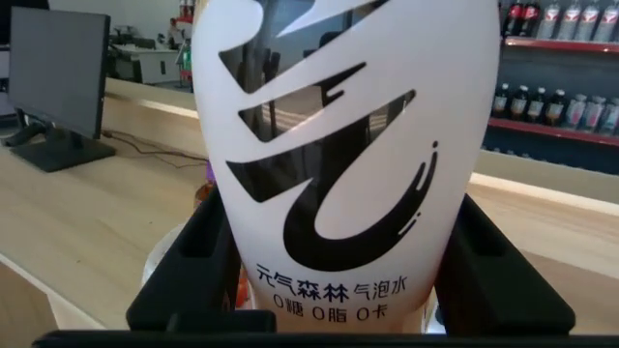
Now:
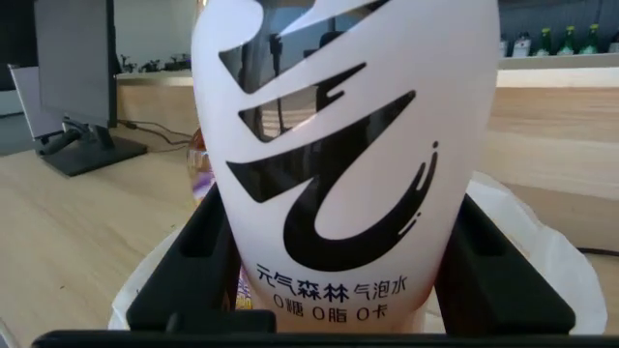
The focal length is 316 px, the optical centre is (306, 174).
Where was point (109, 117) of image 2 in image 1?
[95, 130]
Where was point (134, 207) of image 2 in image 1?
[118, 208]
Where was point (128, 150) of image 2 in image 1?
[96, 151]
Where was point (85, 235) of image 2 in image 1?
[82, 228]
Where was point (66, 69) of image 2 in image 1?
[45, 75]
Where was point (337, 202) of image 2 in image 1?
moved
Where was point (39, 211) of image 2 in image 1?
[31, 204]
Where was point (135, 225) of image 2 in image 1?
[123, 223]
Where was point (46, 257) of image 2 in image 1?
[56, 243]
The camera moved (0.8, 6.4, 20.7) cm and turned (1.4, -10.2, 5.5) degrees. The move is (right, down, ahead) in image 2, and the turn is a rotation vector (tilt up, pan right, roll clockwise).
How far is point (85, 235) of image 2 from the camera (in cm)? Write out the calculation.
Same point in image 1: (82, 228)
Lens distortion: small
With the camera's turn undone = (82, 228) rotated by (-1.4, 10.2, -5.5) degrees = (163, 247)
Shift in x = 163 − 85 = 78 px
Pixels from centre = 163 − 306 = -143 px
Depth = (focal length × move right − pixels from centre × move ahead) ÷ shift = (316 × 0.8 − (-143) × 20.7) ÷ 78 = (252.8 − (-2960.1)) ÷ 78 = 3212.9 ÷ 78 = 41.2 cm
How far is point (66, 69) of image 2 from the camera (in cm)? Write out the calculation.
Same point in image 1: (45, 75)
Lens distortion: small
With the camera's turn undone = (45, 75) rotated by (-1.4, 10.2, -5.5) degrees = (123, 114)
Shift in x = 123 − 66 = 57 px
Pixels from centre = 123 − 306 = -183 px
Depth = (focal length × move right − pixels from centre × move ahead) ÷ shift = (316 × 0.8 − (-183) × 20.7) ÷ 57 = (252.8 − (-3788.1)) ÷ 57 = 4040.9 ÷ 57 = 70.9 cm
